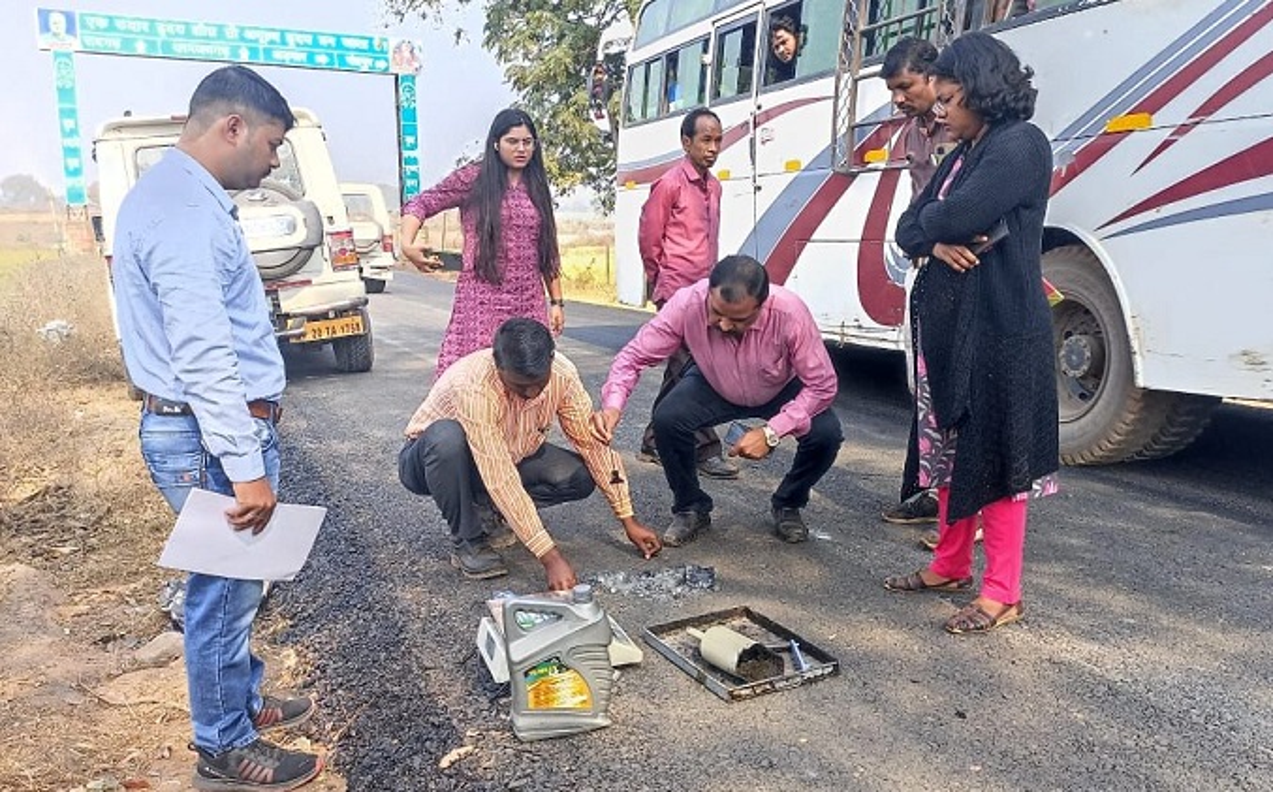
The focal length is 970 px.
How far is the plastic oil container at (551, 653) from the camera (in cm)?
244.9
